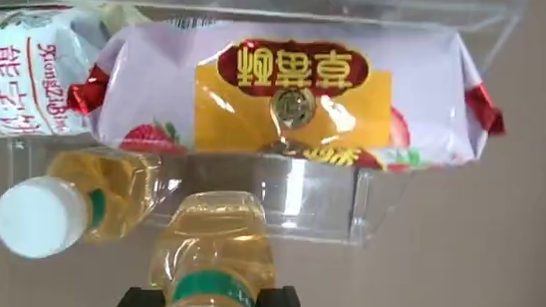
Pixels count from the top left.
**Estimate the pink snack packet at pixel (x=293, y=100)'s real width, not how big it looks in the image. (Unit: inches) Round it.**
2 inches or so.

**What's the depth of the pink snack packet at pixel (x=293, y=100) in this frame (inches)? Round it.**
Maybe 6 inches.

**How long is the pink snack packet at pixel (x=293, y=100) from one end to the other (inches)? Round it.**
I'd say 7 inches.

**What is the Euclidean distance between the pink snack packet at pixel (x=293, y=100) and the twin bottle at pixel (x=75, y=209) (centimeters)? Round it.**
They're about 12 centimeters apart.

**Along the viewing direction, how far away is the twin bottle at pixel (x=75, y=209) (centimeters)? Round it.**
I'd estimate 20 centimeters.

